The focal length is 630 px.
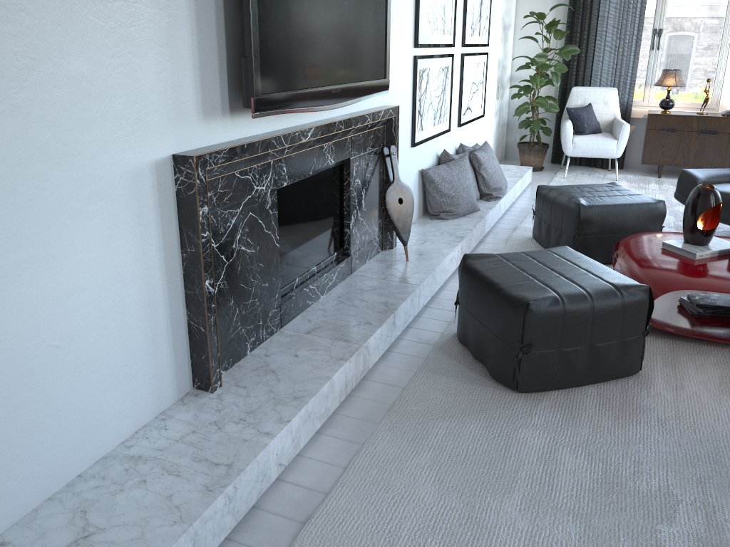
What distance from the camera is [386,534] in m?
1.65

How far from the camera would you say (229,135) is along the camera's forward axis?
2067 mm

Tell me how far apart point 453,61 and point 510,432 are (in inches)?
114

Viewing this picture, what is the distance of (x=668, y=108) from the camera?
5.92 metres

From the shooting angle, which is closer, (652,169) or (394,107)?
(394,107)

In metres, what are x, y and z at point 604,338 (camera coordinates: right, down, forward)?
(0.88, 0.33, 2.33)

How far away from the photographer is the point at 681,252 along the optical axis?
9.54 feet

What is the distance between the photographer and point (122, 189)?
1.66m

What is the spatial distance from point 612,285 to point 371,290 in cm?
103

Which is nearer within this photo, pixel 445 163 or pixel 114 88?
pixel 114 88

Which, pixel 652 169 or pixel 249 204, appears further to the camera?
pixel 652 169

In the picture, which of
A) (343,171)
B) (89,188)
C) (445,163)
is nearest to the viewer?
(89,188)

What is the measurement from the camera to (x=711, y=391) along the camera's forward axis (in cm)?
233

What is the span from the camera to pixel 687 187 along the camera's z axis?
4.11m

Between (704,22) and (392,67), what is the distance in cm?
423

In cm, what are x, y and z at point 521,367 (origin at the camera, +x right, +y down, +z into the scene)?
(56, 43, 228)

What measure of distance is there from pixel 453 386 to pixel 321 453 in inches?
24.3

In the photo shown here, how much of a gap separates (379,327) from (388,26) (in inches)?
54.0

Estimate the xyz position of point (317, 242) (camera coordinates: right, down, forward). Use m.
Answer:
(-0.21, -0.03, 2.79)

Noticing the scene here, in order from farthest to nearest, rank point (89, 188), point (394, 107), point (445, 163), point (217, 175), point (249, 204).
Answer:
point (445, 163) → point (394, 107) → point (249, 204) → point (217, 175) → point (89, 188)

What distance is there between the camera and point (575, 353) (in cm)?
230

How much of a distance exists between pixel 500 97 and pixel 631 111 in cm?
132

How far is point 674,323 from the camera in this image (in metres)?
2.88
